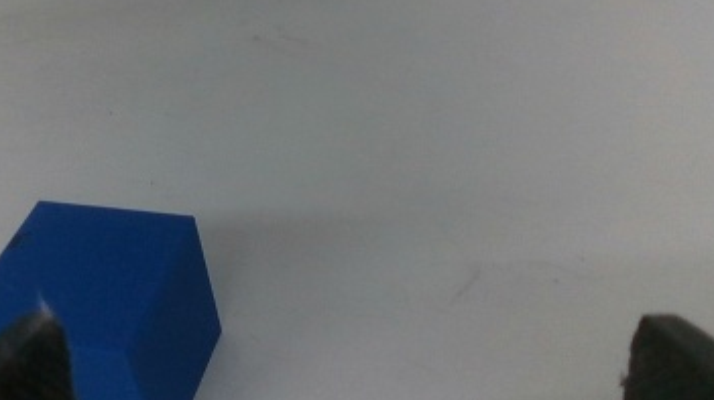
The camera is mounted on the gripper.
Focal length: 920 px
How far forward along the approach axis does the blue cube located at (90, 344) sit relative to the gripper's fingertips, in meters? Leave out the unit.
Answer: 0.090
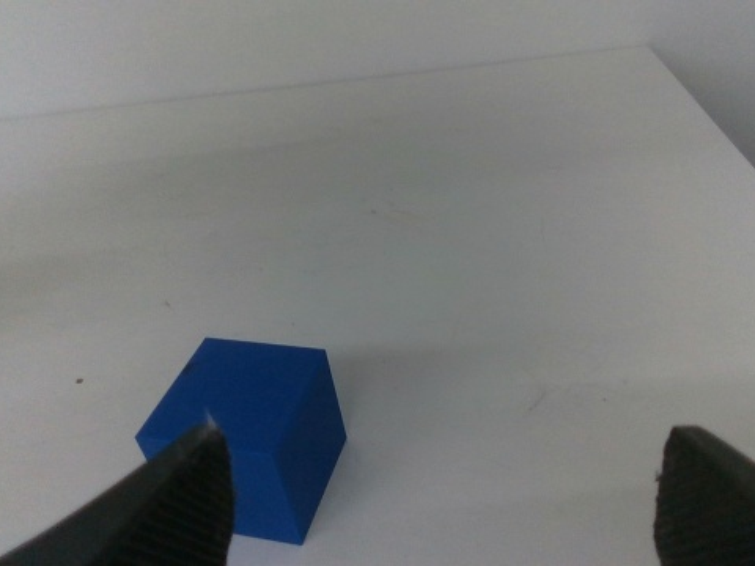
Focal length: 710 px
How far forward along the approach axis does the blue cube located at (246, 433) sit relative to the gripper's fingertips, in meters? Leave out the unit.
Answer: 0.096
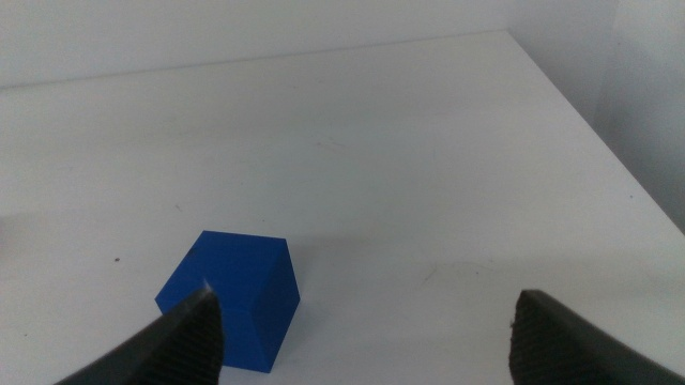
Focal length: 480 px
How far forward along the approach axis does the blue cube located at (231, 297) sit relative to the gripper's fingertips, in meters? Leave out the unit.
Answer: 0.093
